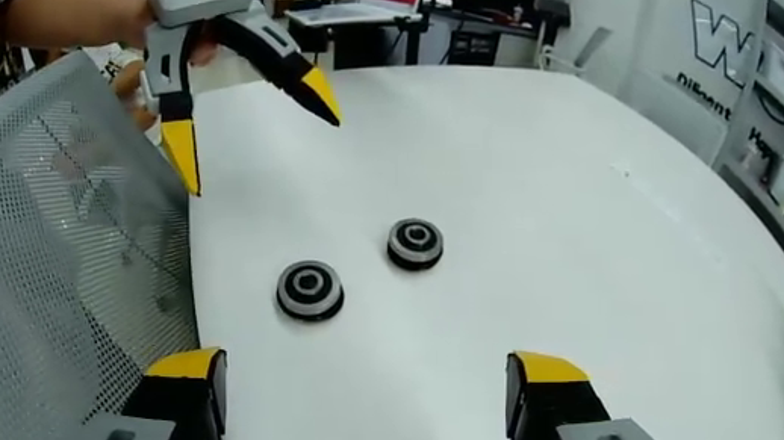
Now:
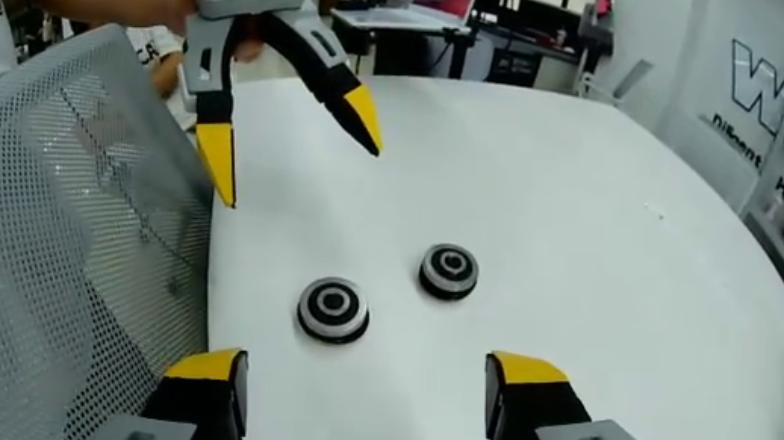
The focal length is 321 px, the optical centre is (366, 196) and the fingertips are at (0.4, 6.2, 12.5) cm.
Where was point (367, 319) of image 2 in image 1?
[341, 295]
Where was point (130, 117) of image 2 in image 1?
[106, 138]
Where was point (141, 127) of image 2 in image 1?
[117, 148]
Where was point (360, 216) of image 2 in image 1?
[327, 202]
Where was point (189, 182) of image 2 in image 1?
[167, 194]
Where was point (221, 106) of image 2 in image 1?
[182, 105]
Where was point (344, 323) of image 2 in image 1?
[319, 300]
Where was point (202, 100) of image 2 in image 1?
[164, 101]
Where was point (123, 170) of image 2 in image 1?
[104, 189]
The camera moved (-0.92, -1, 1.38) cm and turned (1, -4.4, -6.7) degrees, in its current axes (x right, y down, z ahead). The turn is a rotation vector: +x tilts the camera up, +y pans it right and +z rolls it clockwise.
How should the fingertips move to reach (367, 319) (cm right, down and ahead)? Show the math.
Match in image 1: (341, 295)
Lens distortion: too large to triangulate
Estimated depth ≈ 19.1 cm
Right of the camera ≈ 0.0 cm
Down from the camera ≈ 7.7 cm
Offset = (right, down, depth) − fingertips = (0.0, 7.7, 19.1) − (0.4, 6.2, 12.5) = (-0.4, 1.5, 6.6) cm
Would the fingertips close on that exact spot? no
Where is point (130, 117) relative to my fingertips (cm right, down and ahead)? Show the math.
Match in image 1: (106, 138)
Lens distortion: too large to triangulate
Estimated depth ≈ 20.4 cm
Right of the camera ≈ -19.2 cm
Down from the camera ≈ -6.5 cm
Offset = (right, down, depth) − fingertips = (-19.2, -6.5, 20.4) − (0.4, 6.2, 12.5) = (-19.6, -12.7, 7.9) cm
Would the fingertips close on that exact spot? no
